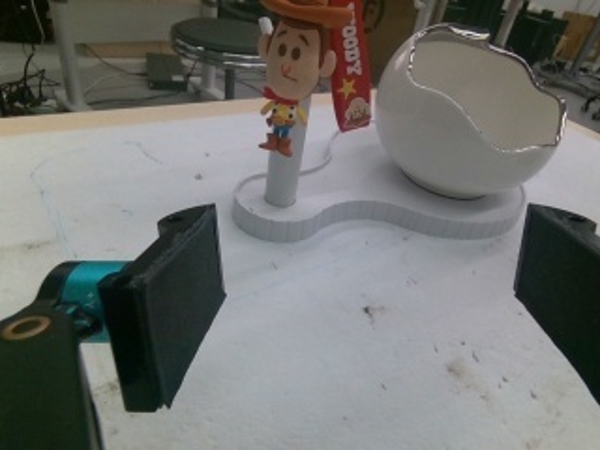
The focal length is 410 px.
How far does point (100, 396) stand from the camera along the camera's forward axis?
0.532ft

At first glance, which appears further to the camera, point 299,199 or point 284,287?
point 299,199

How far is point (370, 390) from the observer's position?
17.8cm

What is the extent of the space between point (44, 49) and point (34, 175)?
231.5cm

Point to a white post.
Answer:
(285, 160)

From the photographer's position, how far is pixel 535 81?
301mm

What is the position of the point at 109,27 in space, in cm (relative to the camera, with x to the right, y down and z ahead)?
(-69.8, -73.1, 155.7)

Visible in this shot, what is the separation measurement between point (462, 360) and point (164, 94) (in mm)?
1980

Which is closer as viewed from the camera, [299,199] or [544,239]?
[544,239]

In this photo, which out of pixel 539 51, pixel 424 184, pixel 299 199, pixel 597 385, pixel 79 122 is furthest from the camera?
pixel 539 51

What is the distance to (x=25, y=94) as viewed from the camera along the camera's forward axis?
5.453ft

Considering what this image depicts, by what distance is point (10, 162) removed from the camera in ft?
0.908

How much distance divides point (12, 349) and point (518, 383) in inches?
8.10

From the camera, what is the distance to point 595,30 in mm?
3210

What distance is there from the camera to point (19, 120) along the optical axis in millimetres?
324

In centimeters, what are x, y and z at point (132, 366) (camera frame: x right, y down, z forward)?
(-2.9, 2.4, 7.2)

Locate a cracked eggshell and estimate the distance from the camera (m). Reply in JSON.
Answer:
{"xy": [465, 117], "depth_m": 0.237}

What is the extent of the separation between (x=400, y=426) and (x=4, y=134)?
0.321 meters

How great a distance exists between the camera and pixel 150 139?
1.075 feet
